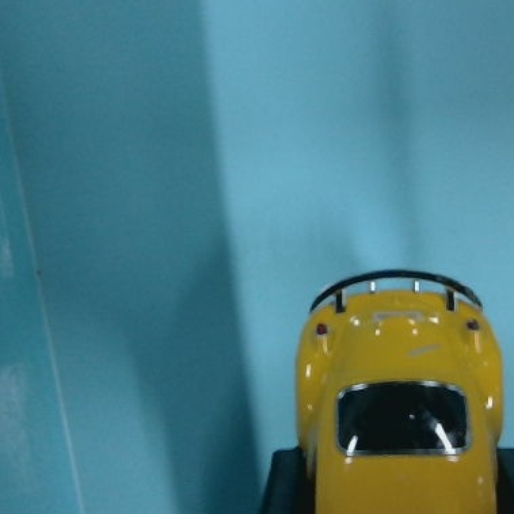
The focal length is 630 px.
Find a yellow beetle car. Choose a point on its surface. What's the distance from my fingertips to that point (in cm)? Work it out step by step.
Where the fingertips would meet: pixel (396, 484), depth ≈ 16.0 cm
Yellow beetle car: pixel (399, 387), depth ≈ 13.4 cm
Ahead = object depth - fingertip depth = 13.4 - 16.0 = -2.6 cm
Right of the fingertips ≈ -0.1 cm
Down from the fingertips ≈ -3.0 cm
Distance = √(ahead² + right² + down²) = √((-2.6)² + (-0.1)² + (-3.0)²) = 4.0 cm
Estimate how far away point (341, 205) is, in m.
0.189
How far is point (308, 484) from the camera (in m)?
0.143
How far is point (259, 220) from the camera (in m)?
0.191
